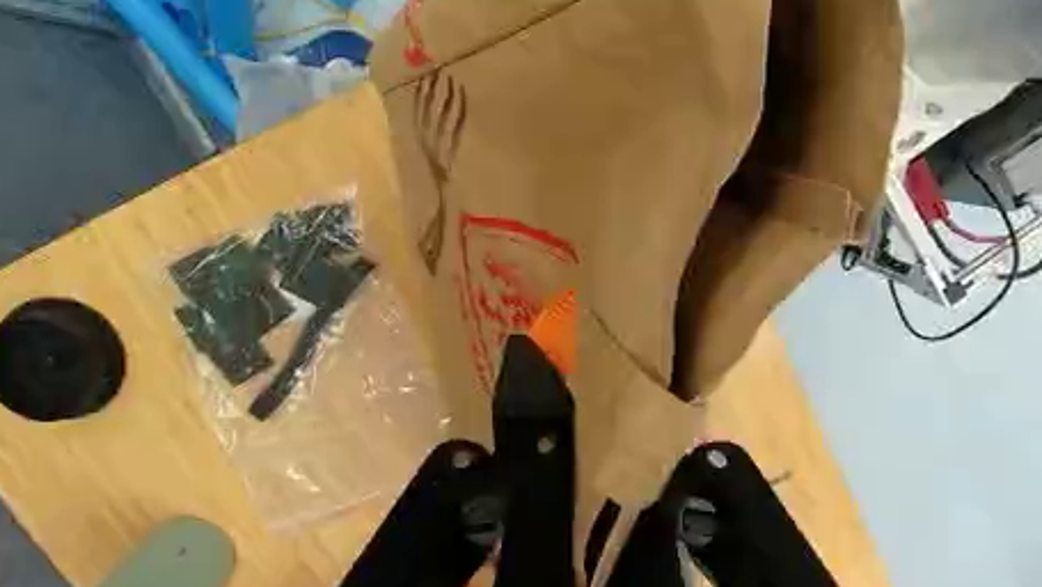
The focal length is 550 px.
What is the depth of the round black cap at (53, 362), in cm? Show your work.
Physical size ~ 8.7 cm
Endpoints: (53, 299), (53, 420)
Size in pixels = 420 - 299 = 121 px
Distance = focal length * physical size / size in pixels = 550 * 8.7 / 121 = 39.5 cm
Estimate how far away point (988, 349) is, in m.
1.242
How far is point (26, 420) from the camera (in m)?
0.401
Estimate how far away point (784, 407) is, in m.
0.439
